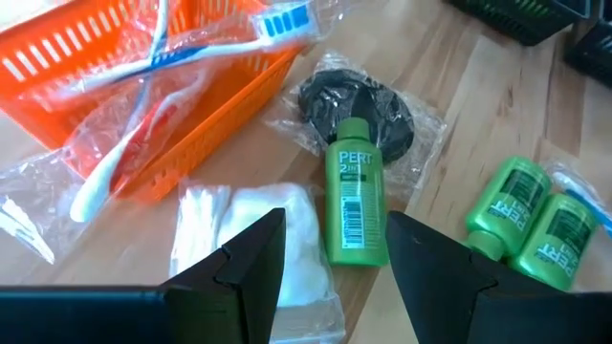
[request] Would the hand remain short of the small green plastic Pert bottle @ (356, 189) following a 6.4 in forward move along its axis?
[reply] No.
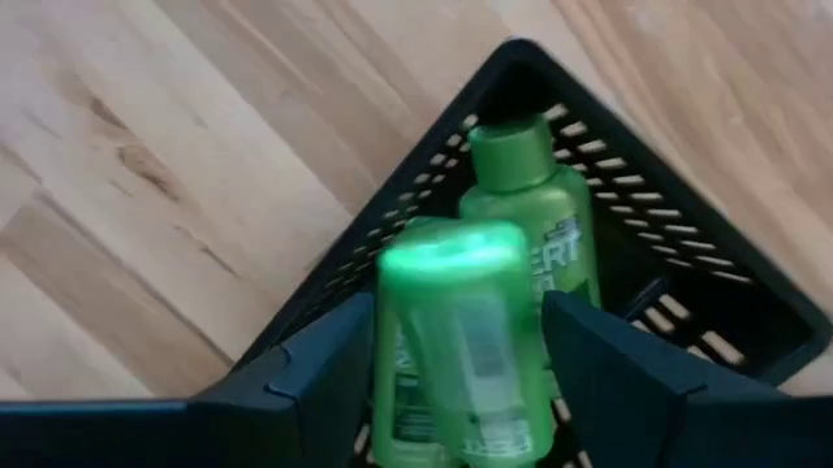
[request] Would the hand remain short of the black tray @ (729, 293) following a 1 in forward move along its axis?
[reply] No.
